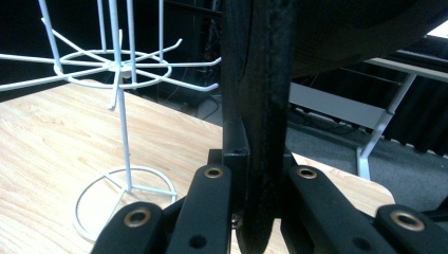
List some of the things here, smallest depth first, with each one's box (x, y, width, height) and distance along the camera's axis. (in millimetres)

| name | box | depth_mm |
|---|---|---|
| white desk | [290, 58, 158, 122] | 1626 |
| black curtain | [296, 39, 152, 117] | 1917 |

